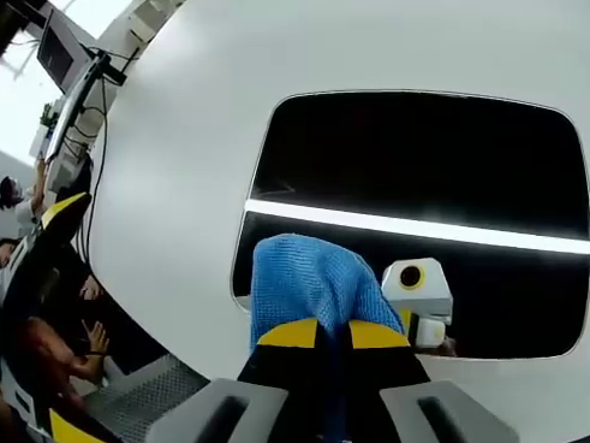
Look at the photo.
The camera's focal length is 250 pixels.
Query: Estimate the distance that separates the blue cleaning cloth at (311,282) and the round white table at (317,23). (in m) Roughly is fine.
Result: 0.24 meters
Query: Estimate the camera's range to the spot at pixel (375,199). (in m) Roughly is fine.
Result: 0.14 meters
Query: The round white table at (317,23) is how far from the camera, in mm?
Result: 197 millimeters
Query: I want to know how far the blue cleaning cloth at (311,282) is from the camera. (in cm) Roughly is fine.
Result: 11 centimeters
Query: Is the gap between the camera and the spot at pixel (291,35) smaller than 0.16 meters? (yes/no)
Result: No
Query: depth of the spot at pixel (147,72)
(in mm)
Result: 378 millimeters
